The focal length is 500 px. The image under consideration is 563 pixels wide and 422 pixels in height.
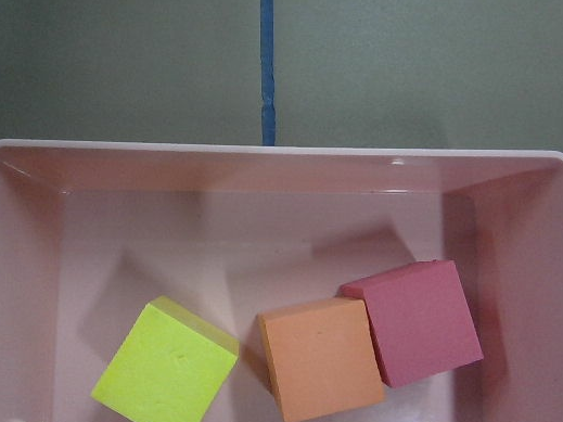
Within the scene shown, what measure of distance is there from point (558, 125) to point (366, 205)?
17.0 centimetres

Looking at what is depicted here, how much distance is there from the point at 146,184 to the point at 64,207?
6.2cm

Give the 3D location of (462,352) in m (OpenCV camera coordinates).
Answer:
(0.111, 0.087, 0.312)

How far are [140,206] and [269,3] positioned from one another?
0.602ft

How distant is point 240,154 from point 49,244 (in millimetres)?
156

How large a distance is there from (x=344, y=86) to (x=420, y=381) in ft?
0.739

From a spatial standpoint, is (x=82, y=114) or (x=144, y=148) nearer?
(x=144, y=148)

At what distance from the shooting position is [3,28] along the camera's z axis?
36.5cm

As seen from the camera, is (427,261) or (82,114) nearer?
(427,261)

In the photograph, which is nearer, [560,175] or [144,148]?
[144,148]

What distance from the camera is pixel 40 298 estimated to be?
1.059ft

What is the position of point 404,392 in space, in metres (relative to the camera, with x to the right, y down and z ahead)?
(0.088, 0.130, 0.364)

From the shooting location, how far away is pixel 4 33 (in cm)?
36.5

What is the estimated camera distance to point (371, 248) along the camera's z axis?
37.2 centimetres

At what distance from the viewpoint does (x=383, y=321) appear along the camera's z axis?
30.9cm

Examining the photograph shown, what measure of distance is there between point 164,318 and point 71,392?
0.349 ft

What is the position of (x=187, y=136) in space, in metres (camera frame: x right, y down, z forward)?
(-0.069, -0.055, 0.370)

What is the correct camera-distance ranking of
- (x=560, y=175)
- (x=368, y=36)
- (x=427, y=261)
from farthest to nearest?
(x=368, y=36) > (x=427, y=261) > (x=560, y=175)

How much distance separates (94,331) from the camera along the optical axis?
1.142 ft

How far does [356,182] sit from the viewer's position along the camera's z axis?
0.345m

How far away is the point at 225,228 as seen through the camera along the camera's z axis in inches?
14.31

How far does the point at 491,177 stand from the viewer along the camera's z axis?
332 mm

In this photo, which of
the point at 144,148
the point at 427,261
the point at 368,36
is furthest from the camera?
the point at 368,36
